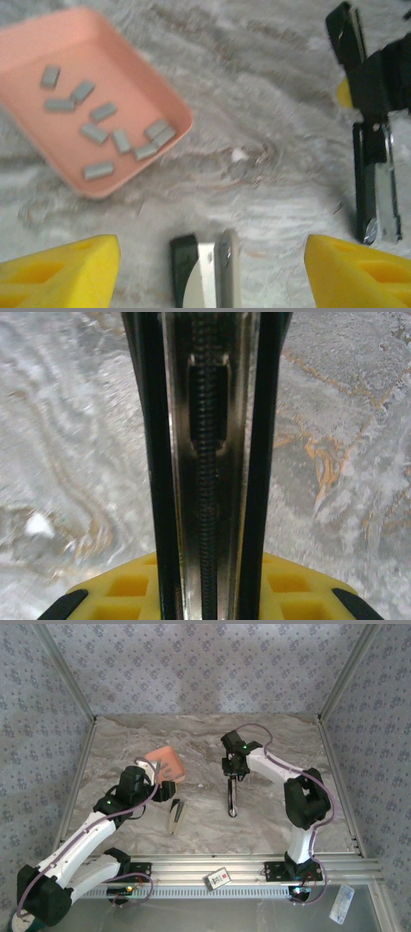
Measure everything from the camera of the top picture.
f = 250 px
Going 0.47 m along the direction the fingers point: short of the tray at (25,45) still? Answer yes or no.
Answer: no
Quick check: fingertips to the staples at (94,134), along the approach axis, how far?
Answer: approx. 7 in
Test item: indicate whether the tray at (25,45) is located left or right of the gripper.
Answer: left
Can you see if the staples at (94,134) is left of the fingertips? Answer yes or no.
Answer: yes
